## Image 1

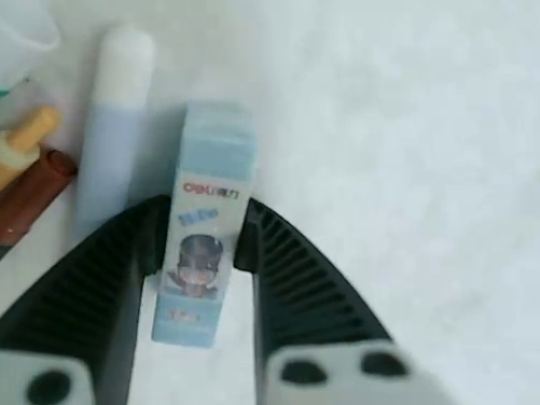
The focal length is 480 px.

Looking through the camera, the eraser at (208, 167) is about 11 centimetres away.
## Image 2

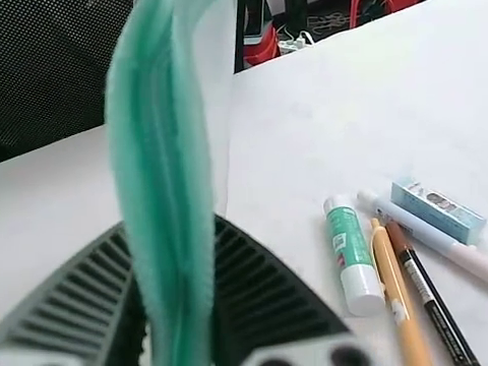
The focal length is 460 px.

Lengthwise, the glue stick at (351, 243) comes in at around 8 centimetres.
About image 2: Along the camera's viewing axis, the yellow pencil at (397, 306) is 25 centimetres out.
